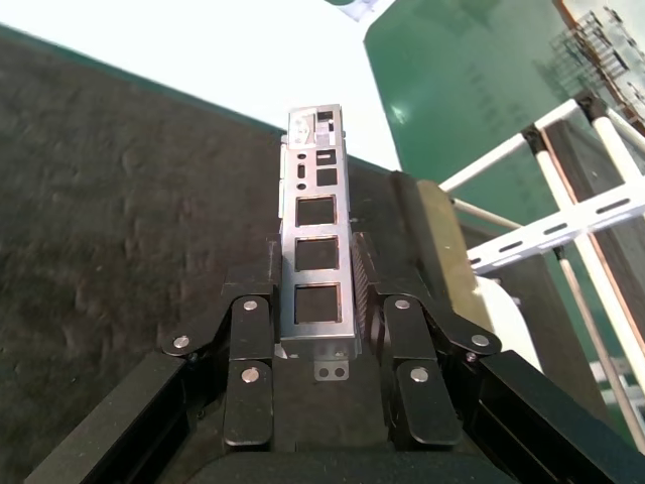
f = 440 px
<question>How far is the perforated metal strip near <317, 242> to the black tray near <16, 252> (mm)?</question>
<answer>124</answer>
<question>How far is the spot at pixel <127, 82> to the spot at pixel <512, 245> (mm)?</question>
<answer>387</answer>
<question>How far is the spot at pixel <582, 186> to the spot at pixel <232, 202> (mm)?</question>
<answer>1300</answer>
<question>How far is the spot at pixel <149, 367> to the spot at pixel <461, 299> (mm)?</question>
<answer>302</answer>
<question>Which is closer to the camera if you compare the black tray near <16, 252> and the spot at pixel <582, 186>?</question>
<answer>black tray near <16, 252></answer>
